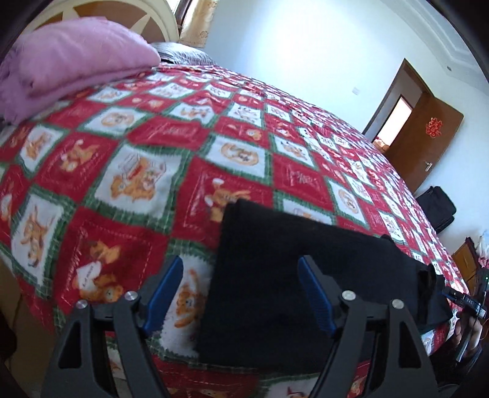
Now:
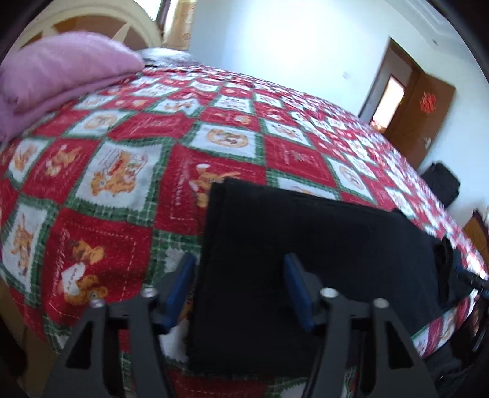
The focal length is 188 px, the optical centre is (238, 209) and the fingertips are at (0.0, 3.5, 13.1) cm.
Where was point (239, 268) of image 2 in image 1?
[245, 279]
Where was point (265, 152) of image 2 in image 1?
[273, 171]
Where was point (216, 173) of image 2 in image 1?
[229, 190]
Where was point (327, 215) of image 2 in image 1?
[323, 241]
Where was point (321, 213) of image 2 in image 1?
[318, 238]
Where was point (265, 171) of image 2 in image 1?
[272, 192]
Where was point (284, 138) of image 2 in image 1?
[291, 158]
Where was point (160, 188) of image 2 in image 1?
[178, 199]
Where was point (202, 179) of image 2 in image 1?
[217, 195]
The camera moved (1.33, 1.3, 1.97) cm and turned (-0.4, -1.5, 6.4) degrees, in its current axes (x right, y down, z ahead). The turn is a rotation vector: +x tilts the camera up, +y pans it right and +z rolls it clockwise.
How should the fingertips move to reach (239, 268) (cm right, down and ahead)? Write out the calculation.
Same point in image 1: (245, 279)
Lens distortion: small
Corrected for the turn = (245, 279) rotated by (0.4, 1.5, -6.4) degrees = (258, 276)
Parallax in x = 258 - 239 = 19 px
Pixels from centre = 258 - 238 = 20 px
Depth = (focal length * move right - pixels from centre * move ahead) / parallax = (188 * 1.33 - 20 * 1.97) / 19 = (250.04 - 39.4) / 19 = 210.64 / 19 = 11.1 cm
Right of the camera = (x - centre x) * depth / focal length = (239 - 238) * 11.1 / 188 = 0.1 cm
Down from the camera = (y - centre y) * depth / focal length = (268 - 209) * 11.1 / 188 = 3.5 cm
Offset = (right, down, depth) - fingertips = (0.1, 3.5, 11.1) - (0.0, 3.5, 13.1) = (0.1, 0.0, -2.0) cm
Would the fingertips close on that exact spot? yes
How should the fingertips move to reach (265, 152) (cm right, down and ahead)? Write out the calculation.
Same point in image 1: (273, 171)
Lens distortion: too large to triangulate
Depth ≈ 22.0 cm
Right of the camera ≈ 3.3 cm
Down from the camera ≈ -7.0 cm
Offset = (right, down, depth) - fingertips = (3.3, -7.0, 22.0) - (0.0, 3.5, 13.1) = (3.3, -10.5, 8.9) cm
Would the fingertips close on that exact spot? no
